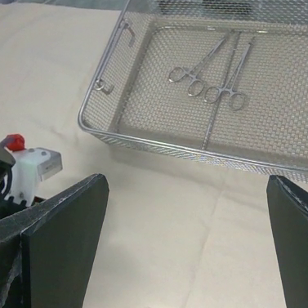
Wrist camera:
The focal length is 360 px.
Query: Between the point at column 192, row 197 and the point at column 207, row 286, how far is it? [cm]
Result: 11.1 cm
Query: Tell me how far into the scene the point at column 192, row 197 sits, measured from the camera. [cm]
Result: 46.9 cm
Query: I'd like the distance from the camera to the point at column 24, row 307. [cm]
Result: 8.7 cm
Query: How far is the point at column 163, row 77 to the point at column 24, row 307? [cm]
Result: 49.9 cm
